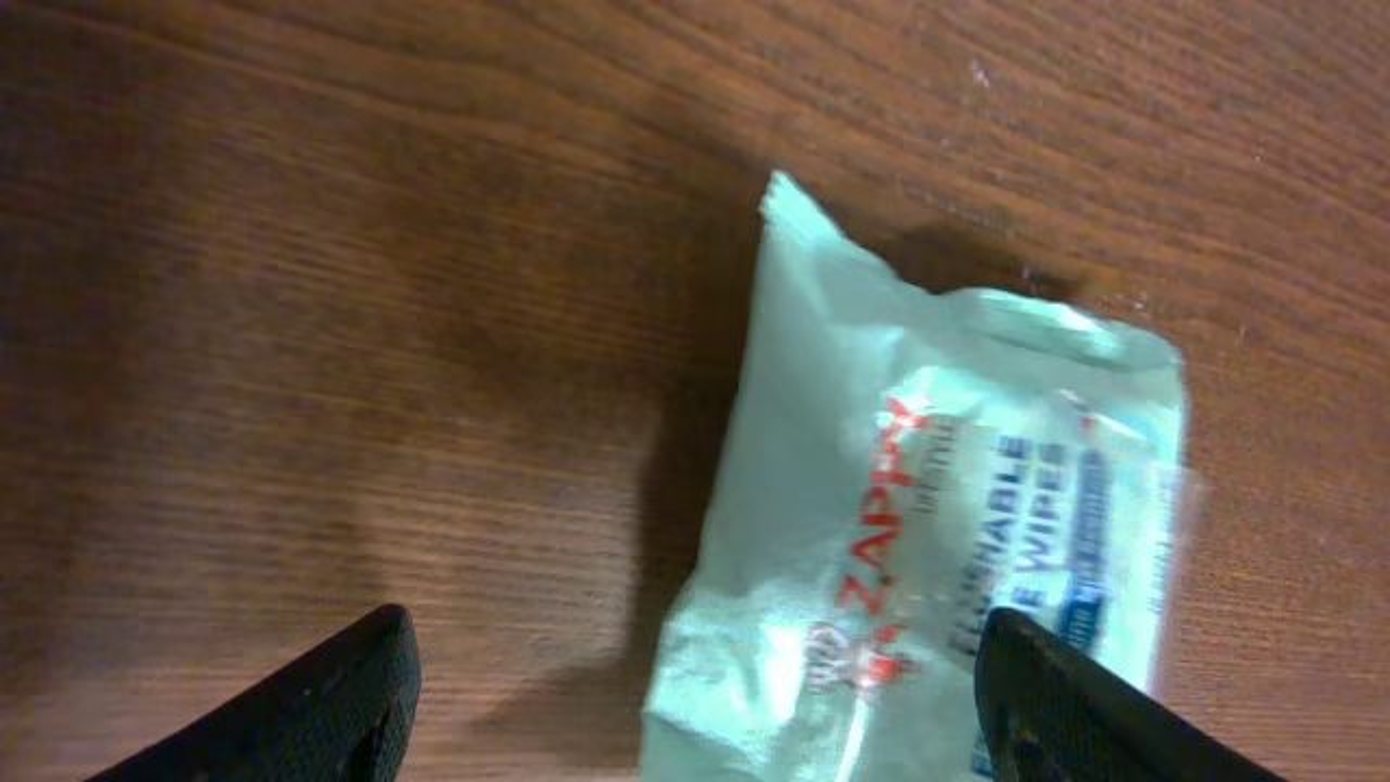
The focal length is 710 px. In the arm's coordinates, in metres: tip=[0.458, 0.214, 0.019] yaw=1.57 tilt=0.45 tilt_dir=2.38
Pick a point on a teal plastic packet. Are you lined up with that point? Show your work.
Teal plastic packet: at (952, 481)
Spot straight below the gripper: (685, 644)
Offset right in the picture ≈ 0.032 m
Offset up in the picture ≈ 0.024 m
Picture right, in the arm's axes = (cos(yaw), sin(yaw)) = (cos(1.57), sin(1.57)) = (0.001, 1.000)
Picture up, in the arm's axes = (-sin(yaw), cos(yaw)) = (-1.000, 0.001)
Move = offset right × picture right + offset up × picture up = 0.032 × (0.001, 1.000) + 0.024 × (-1.000, 0.001) = (-0.024, 0.032) m
Goal = tip + move = (0.458, 0.214) + (-0.024, 0.032) = (0.434, 0.246) m
Distance to move = √((-0.024)² + 0.032²) = 0.040 m
Lined up (within 0.02 m)? 0.040 ≥ 0.02, so no
